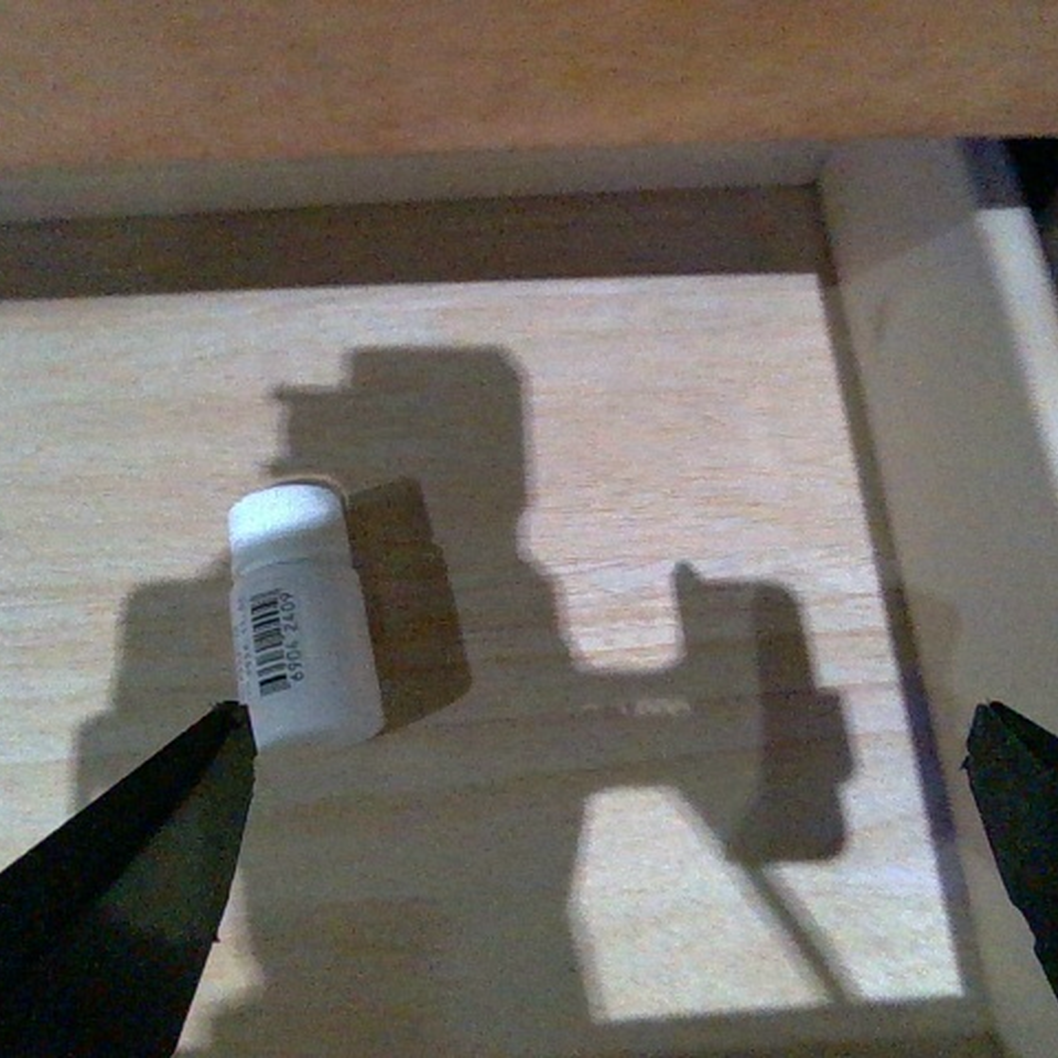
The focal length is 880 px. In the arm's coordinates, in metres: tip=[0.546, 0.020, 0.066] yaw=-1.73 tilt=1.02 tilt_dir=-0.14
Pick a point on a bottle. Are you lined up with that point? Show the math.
Bottle: at (300, 611)
Spot straight below the gripper: (576, 871)
Offset right in the image ≈ -0.060 m
Offset up in the image ≈ 0.047 m
Image right, in the arm's axes = (cos(yaw), sin(yaw)) = (cos(-1.73), sin(-1.73)) = (-0.159, -0.987)
Image up, in the arm's axes = (-sin(yaw), cos(yaw)) = (0.987, -0.159)
Move = offset right · image right + offset up · image up = -0.060 · (-0.159, -0.987) + 0.047 · (0.987, -0.159) = (0.056, 0.052) m
Goal = tip + move = (0.546, 0.020) + (0.056, 0.052) = (0.602, 0.072) m
Length of the move = √(0.056² + 0.052²) = 0.076 m
Lined up (within 0.02 m)? 0.076 ≥ 0.02, so no
